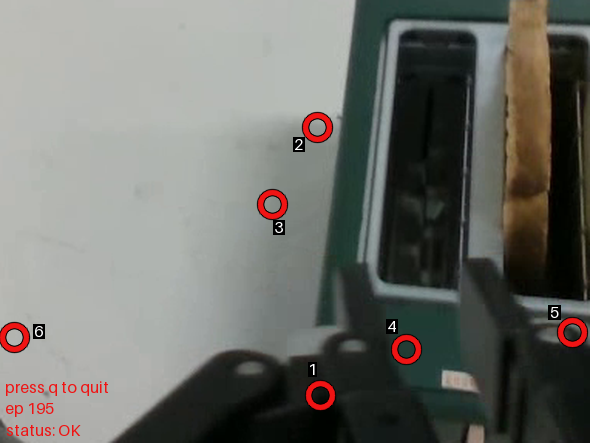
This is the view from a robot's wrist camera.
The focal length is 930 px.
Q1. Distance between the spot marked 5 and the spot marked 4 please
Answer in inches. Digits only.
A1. 7.7

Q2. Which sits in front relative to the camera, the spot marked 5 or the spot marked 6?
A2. spot marked 5

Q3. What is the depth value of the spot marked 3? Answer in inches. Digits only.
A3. 22.3

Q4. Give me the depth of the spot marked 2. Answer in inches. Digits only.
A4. 23.4

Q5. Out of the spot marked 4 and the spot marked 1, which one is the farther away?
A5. spot marked 4

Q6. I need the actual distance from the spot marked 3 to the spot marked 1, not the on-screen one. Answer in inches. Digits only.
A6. 16.9

